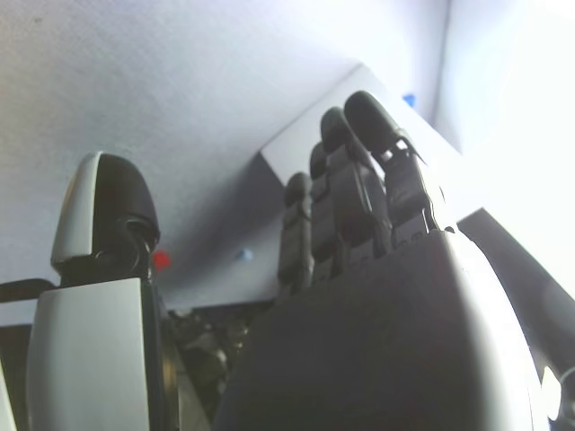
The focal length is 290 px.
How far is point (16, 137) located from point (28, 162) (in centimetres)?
2.1

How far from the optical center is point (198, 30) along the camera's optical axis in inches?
7.67

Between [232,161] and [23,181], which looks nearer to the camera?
[23,181]

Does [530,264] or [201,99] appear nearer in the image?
[201,99]

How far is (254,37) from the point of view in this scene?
0.221 meters

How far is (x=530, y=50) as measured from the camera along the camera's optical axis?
286 mm

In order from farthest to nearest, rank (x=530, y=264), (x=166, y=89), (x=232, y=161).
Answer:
1. (x=530, y=264)
2. (x=232, y=161)
3. (x=166, y=89)

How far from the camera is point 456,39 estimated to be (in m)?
0.342

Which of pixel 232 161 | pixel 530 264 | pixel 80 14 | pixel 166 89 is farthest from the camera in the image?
pixel 530 264

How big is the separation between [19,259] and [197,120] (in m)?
0.207

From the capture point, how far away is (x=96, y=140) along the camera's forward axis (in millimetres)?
217

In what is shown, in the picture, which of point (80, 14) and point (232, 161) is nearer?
point (80, 14)

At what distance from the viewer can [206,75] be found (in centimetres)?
22.4

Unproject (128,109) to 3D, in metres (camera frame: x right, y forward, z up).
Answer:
(-0.129, 0.212, 0.086)

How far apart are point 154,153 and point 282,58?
0.136 metres

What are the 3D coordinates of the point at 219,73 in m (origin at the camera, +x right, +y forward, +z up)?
(-0.068, 0.229, 0.121)

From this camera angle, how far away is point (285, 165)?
12.19 inches

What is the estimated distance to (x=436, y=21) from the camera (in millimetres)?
321

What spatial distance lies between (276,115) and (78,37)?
167 millimetres

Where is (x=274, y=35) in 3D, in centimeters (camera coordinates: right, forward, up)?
(-2.5, 22.8, 15.1)

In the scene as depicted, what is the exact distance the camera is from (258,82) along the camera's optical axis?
25.5cm

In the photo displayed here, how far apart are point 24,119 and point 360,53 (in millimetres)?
279

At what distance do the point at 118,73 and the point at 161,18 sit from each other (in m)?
0.045
